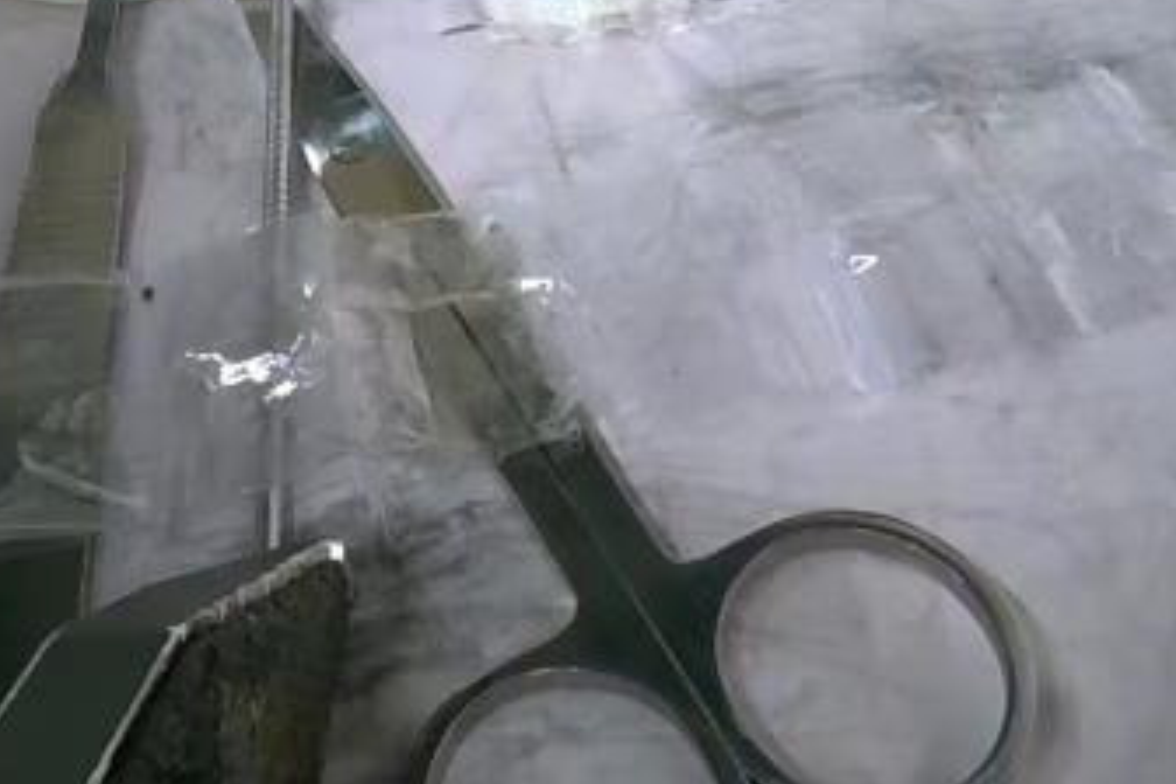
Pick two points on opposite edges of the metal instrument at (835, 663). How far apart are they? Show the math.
True size: about 3.8 cm
Edges: (527, 654), (1034, 669)
Apparent size = sqrt((1034 - 527)^2 + (669 - 654)^2) = 507 px
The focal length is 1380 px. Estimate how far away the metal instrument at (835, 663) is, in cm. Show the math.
Depth = focal length * true size / apparent size = 1380 * 3.8 / 507 = 10.3 cm
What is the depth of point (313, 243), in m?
0.129
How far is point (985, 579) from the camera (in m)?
0.107
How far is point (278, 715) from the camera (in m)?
0.088
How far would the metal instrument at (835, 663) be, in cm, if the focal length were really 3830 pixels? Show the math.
Depth = focal length * true size / apparent size = 3830 * 3.8 / 507 = 28.7 cm
